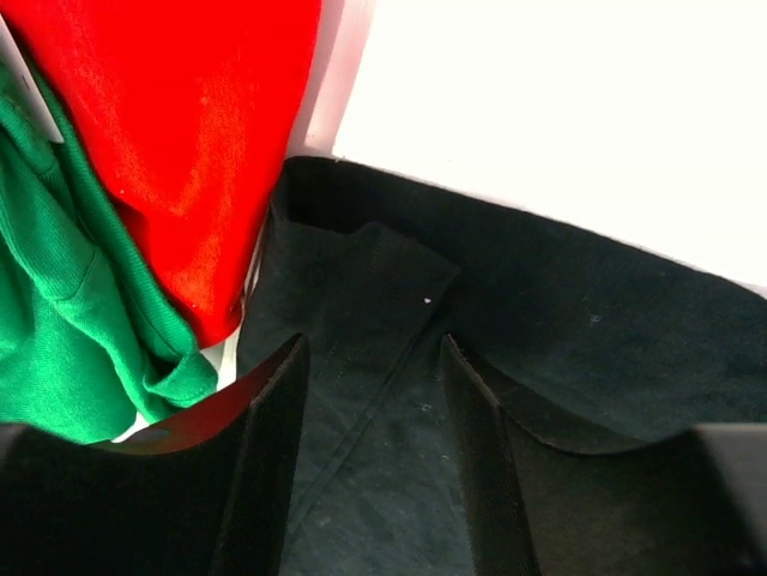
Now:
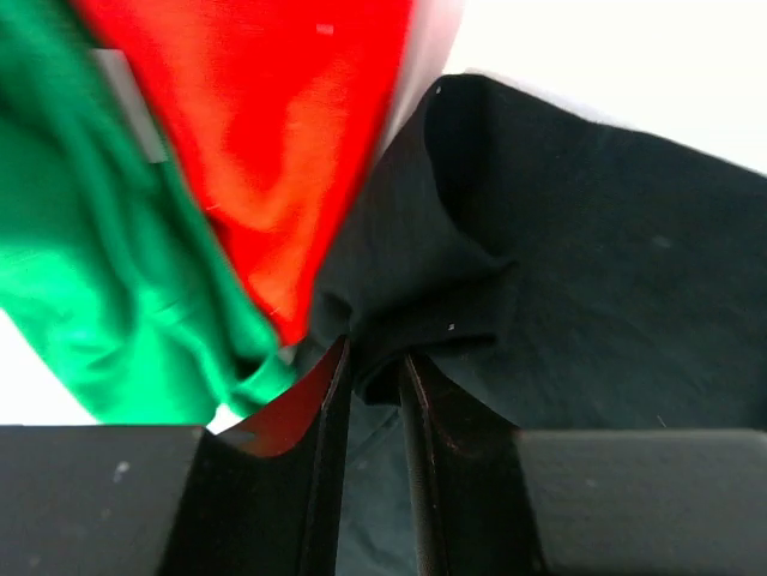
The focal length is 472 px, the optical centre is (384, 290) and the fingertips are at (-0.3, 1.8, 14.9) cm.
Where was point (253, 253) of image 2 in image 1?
[166, 244]
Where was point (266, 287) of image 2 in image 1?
[183, 280]
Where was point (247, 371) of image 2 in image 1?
[163, 371]
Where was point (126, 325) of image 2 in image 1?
[25, 323]
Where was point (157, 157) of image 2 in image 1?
[55, 136]
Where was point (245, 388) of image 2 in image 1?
[161, 389]
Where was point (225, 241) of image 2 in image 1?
[134, 231]
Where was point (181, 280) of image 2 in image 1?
[84, 269]
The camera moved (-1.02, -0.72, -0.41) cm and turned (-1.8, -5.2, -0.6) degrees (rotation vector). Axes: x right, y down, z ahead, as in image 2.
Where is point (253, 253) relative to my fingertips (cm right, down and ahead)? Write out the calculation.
Match in image 1: (166, 244)
Lens distortion: small
Without the rotation = (166, 244) rotated by (1.8, 5.2, 0.6) degrees = (216, 229)
Parallax in x = 216 - 253 = -37 px
Pixels from centre = 216 - 384 = -168 px
Depth = (focal length × move right - pixels from centre × move ahead) / parallax = (472 × (-1.02) - (-168) × (-0.41)) / (-37) = (-481.44 - 68.88) / (-37) = -550.32 / (-37) = 14.9 cm
Right of the camera = (x - centre x) × depth / focal length = (253 - 384) × 14.9 / 472 = -4.1 cm
Down from the camera = (y - centre y) × depth / focal length = (253 - 290) × 14.9 / 472 = -1.2 cm
From the fingertips = (right, down, depth) - fingertips = (-4.1, -1.2, 14.9) - (-0.3, 1.8, 14.9) = (-3.8, -3.0, 0.0) cm
Between the fingers? no
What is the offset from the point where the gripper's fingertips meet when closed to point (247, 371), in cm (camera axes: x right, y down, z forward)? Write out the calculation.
Match in image 1: (163, 371)
Lens distortion: small
Without the rotation = (163, 371) rotated by (1.8, 5.2, 0.6) degrees = (213, 351)
Parallax in x = 213 - 247 = -34 px
Pixels from centre = 213 - 384 = -171 px
Depth = (focal length × move right - pixels from centre × move ahead) / parallax = (472 × (-1.02) - (-171) × (-0.41)) / (-34) = (-481.44 - 70.11) / (-34) = -551.55 / (-34) = 16.2 cm
Right of the camera = (x - centre x) × depth / focal length = (247 - 384) × 16.2 / 472 = -4.7 cm
Down from the camera = (y - centre y) × depth / focal length = (371 - 290) × 16.2 / 472 = 2.8 cm
From the fingertips = (right, down, depth) - fingertips = (-4.7, 2.8, 16.2) - (-0.3, 1.8, 14.9) = (-4.4, 1.0, 1.3) cm
Between the fingers? maybe
